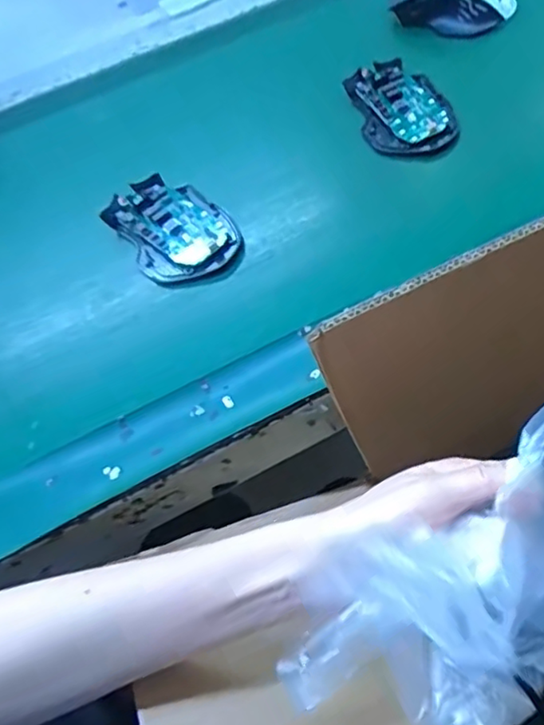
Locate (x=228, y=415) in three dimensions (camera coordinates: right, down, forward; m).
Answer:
(-0.018, 0.034, 0.374)

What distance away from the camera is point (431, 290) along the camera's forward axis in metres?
0.379

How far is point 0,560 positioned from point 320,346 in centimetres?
21.7

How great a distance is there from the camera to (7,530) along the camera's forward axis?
15.21 inches

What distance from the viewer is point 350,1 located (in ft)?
1.983

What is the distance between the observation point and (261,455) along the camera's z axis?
39.2 centimetres

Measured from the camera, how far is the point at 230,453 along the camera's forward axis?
14.88 inches

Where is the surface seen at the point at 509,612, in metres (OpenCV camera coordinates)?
(0.109, 0.114, 0.248)

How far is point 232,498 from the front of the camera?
0.417 metres

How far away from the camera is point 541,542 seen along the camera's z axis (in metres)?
0.258

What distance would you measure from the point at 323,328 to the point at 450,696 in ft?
0.588

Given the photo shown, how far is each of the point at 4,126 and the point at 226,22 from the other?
0.242 m

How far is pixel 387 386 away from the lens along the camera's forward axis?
1.368 feet

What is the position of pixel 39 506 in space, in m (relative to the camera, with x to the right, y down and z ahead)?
(-0.125, 0.086, 0.389)

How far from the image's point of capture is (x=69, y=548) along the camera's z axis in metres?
0.394
